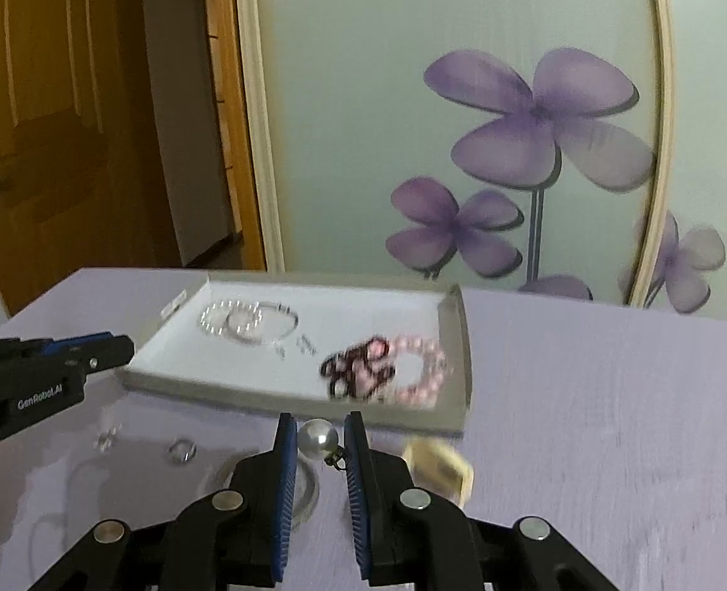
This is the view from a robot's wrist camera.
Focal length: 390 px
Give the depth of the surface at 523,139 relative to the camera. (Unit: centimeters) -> It's 66.8 centimeters away.
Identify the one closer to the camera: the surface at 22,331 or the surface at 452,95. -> The surface at 22,331 is closer.
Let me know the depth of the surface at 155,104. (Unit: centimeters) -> Close to 164.7 centimeters.
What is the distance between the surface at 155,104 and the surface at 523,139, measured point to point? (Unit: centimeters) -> I get 181.9 centimeters.
